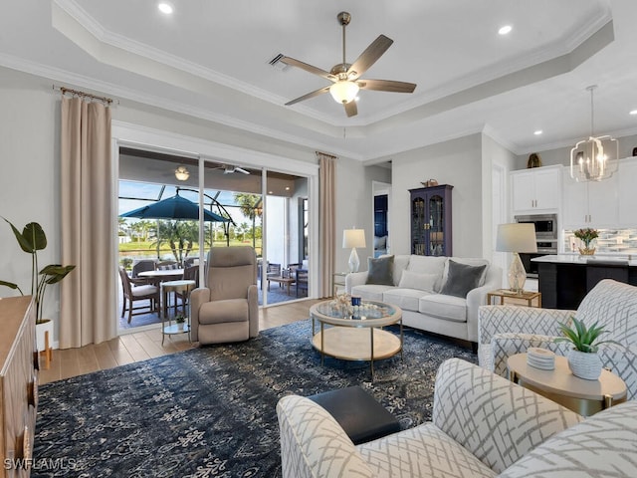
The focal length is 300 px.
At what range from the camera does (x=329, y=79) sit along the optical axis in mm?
2754

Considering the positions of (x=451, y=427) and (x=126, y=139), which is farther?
(x=126, y=139)

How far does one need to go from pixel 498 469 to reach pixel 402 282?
10.5 feet

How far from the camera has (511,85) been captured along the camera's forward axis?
3.62 metres

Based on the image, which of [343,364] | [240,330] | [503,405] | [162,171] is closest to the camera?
[503,405]

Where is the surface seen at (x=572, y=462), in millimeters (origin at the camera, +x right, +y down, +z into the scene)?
(402, 353, 478)

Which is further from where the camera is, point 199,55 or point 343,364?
point 199,55

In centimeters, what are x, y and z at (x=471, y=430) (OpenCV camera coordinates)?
(57, 71, 112)

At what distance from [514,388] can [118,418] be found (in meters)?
2.32

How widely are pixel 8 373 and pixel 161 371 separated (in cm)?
187

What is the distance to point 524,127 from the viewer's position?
4.96 metres

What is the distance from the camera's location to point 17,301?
193cm

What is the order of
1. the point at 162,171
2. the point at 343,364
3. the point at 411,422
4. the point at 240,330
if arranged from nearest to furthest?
the point at 411,422
the point at 343,364
the point at 240,330
the point at 162,171

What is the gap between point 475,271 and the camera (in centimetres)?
348

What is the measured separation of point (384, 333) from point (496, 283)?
1.39 meters

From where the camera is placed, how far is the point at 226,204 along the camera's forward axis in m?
4.84

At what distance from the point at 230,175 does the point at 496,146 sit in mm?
4618

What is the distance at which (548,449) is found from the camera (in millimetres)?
538

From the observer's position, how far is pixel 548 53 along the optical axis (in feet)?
10.8

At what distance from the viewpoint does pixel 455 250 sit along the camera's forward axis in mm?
5121

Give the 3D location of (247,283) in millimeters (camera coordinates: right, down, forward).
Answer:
(-894, 556, 3797)

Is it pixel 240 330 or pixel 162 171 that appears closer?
pixel 240 330

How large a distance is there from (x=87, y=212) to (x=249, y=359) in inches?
96.9
